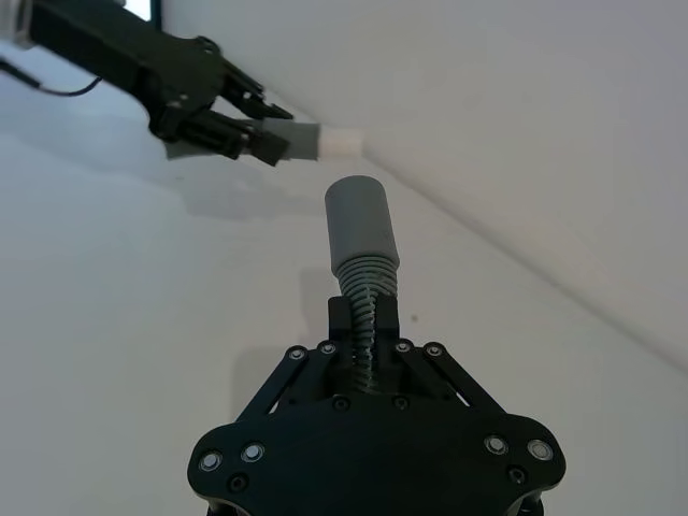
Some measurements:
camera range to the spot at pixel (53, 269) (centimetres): 31.0
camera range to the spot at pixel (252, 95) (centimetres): 26.8
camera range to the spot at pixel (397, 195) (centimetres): 47.0
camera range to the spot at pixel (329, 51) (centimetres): 56.1
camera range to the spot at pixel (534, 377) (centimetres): 32.7
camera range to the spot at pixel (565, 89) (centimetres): 39.4
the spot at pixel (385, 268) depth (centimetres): 17.6
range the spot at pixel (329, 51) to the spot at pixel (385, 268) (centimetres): 47.8
